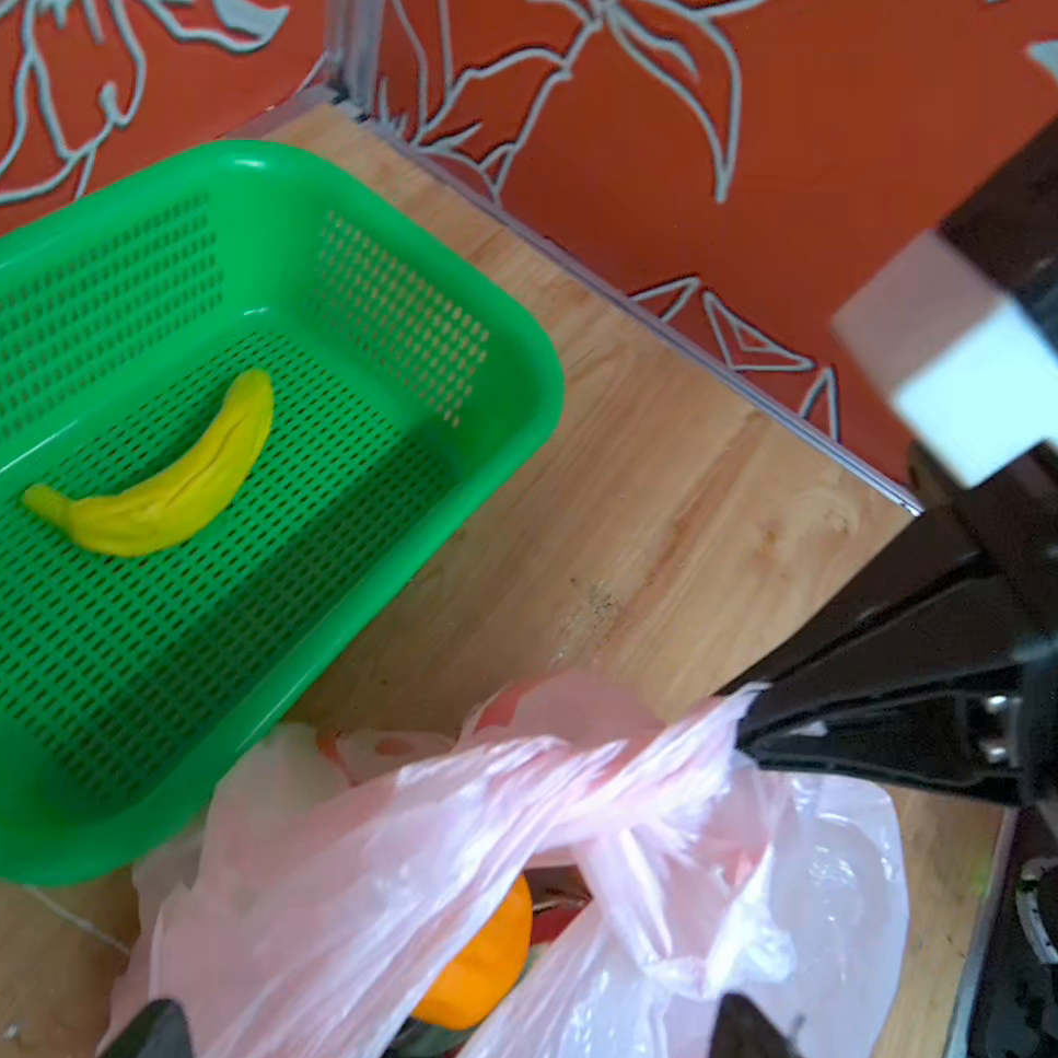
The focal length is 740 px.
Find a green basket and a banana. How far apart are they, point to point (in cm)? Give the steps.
Green basket: at (37, 690), depth: about 36.9 cm
Banana: at (147, 518), depth: about 39.9 cm
Offset across the image: about 9.5 cm
Depth offset = 39.9 - 36.9 = 3.0 cm
Distance = sqrt(offset across the image^2 + depth offset^2) = sqrt(9.5^2 + 3.0^2) = 10.0 cm
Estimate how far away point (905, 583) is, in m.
0.188
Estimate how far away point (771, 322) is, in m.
0.622
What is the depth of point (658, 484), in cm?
53.2
